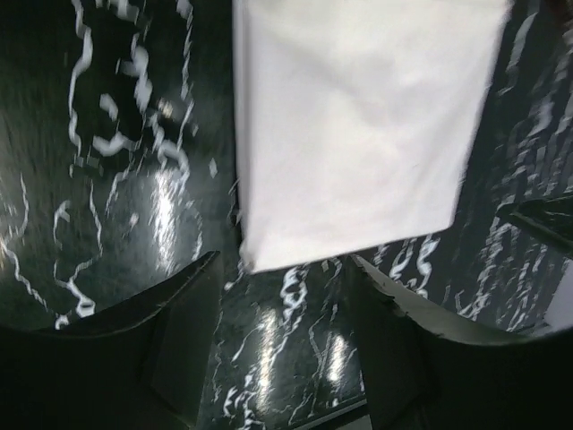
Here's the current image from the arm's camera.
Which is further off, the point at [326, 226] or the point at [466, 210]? The point at [466, 210].
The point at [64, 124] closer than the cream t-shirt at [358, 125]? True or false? True.
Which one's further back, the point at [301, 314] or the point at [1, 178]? The point at [301, 314].
